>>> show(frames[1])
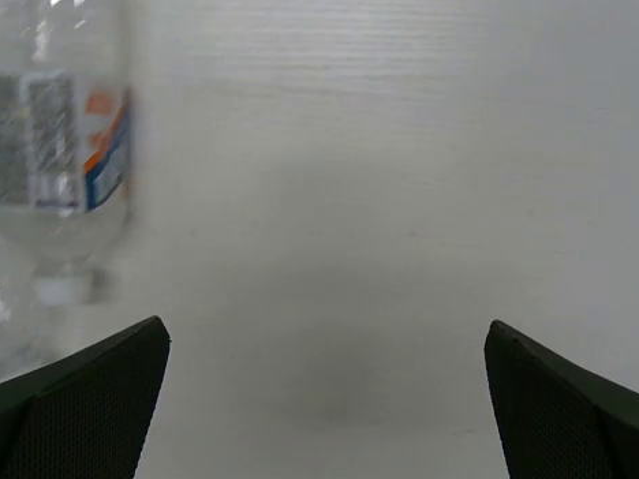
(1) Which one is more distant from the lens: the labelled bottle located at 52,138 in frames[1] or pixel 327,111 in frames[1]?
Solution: Pixel 327,111 in frames[1]
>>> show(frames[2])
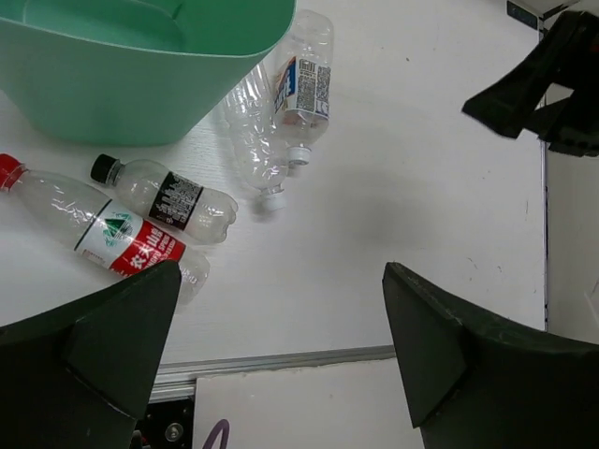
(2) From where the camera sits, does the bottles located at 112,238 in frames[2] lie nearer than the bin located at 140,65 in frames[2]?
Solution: No
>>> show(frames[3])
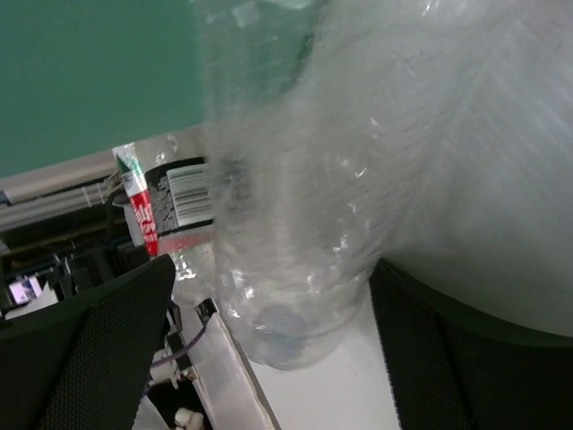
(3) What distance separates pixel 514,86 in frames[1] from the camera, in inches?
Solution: 13 in
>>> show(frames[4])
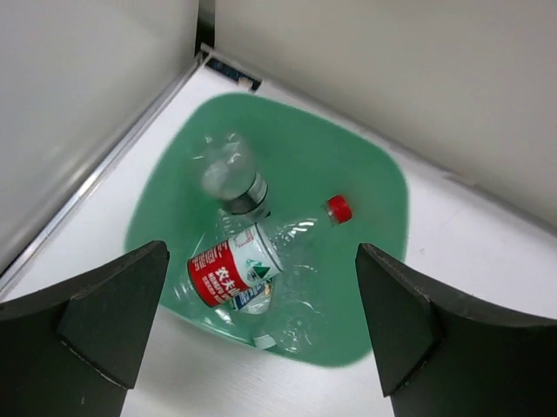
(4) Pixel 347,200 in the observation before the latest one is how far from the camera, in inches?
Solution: 5 in
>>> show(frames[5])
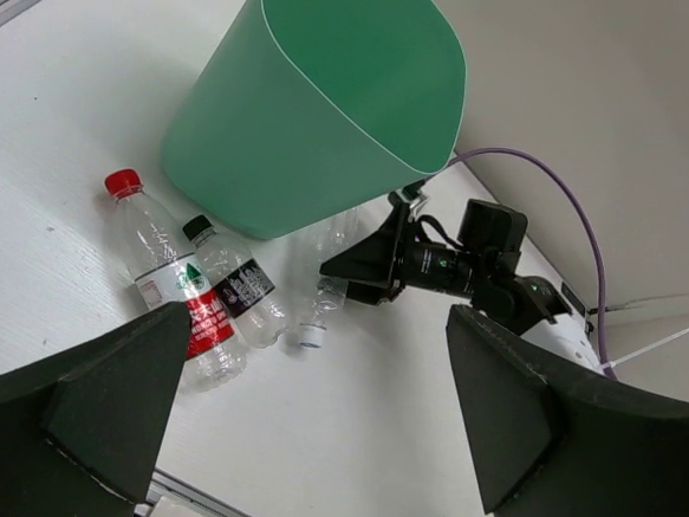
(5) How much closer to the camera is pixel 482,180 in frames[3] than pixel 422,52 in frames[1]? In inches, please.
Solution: 9 in
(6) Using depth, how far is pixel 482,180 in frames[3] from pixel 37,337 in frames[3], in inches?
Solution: 4 in
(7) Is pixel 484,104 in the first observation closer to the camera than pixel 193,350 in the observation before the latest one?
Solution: Yes
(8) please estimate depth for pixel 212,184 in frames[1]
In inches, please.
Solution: 14 in
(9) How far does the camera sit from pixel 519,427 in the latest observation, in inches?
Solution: 4 in
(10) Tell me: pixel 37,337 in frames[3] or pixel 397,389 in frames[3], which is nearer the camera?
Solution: Pixel 37,337 in frames[3]
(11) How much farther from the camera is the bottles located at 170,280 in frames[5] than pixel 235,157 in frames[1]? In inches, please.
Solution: 3 in
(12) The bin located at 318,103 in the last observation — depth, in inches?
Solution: 13 in
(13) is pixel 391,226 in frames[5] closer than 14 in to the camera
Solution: No
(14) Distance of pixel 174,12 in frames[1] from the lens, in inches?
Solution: 13 in
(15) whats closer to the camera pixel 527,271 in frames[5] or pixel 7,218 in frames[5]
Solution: Pixel 7,218 in frames[5]
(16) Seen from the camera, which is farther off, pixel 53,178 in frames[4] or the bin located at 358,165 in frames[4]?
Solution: Pixel 53,178 in frames[4]
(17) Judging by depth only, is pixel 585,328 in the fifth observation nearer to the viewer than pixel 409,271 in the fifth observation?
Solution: No
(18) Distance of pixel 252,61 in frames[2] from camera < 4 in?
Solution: No
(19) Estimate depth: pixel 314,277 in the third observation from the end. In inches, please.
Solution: 6 in
